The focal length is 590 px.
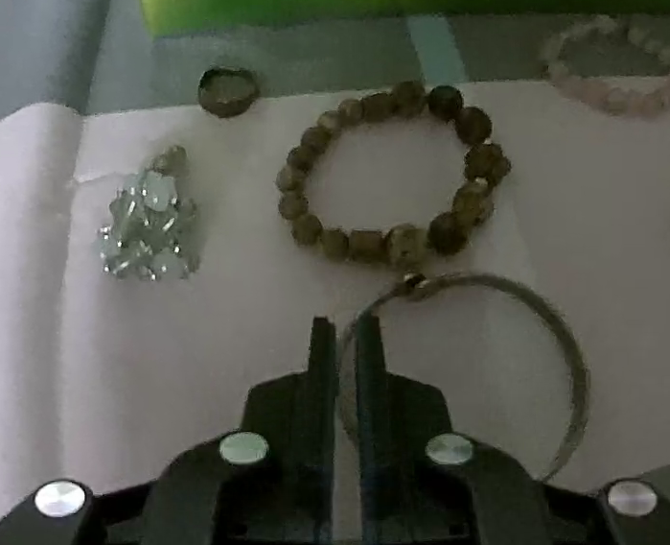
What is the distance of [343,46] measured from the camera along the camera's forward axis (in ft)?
0.642

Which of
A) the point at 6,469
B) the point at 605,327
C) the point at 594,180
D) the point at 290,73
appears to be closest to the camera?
the point at 6,469

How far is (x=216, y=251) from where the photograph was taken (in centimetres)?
15.6

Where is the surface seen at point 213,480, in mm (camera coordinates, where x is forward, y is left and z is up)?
(75, 16, -28)

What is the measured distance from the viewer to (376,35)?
0.198m

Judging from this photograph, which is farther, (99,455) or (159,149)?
(159,149)

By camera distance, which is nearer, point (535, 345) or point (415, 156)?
point (535, 345)

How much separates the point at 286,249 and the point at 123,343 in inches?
1.95

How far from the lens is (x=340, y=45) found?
0.642 ft

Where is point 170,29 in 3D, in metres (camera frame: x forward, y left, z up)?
(0.194, 0.060, 0.086)

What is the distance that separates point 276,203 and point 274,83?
0.160ft

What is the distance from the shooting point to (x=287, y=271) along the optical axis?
0.503 feet

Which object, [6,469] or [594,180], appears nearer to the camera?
[6,469]

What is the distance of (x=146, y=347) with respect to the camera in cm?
14.2

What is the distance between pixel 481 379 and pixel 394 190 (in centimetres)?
5.9

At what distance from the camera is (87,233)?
158 mm

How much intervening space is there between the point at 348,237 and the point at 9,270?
9.7cm

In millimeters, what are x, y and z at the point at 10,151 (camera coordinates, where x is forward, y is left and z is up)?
(170, 107, 36)

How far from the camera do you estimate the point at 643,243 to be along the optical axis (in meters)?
0.157

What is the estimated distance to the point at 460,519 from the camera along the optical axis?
7.4 cm

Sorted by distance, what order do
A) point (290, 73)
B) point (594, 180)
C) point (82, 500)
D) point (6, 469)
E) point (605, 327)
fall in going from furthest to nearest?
point (290, 73)
point (594, 180)
point (605, 327)
point (6, 469)
point (82, 500)

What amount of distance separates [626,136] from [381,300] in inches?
4.07

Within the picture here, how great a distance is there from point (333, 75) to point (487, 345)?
10.3cm
